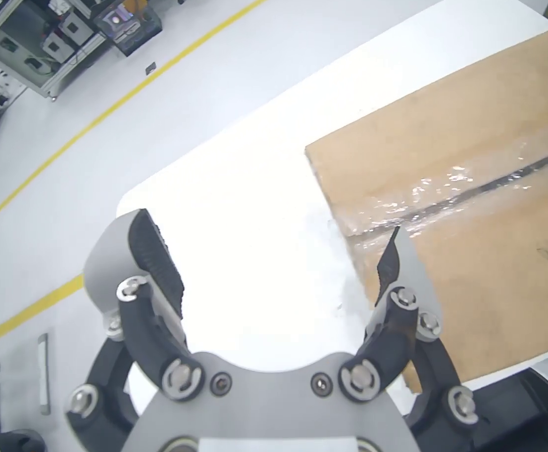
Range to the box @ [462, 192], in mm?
187 mm
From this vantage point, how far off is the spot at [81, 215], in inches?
67.6 in
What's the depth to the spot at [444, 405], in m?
0.064 m
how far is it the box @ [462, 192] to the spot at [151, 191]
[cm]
60.7 cm
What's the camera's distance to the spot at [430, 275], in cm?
18.1 cm
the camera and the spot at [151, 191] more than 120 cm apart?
no
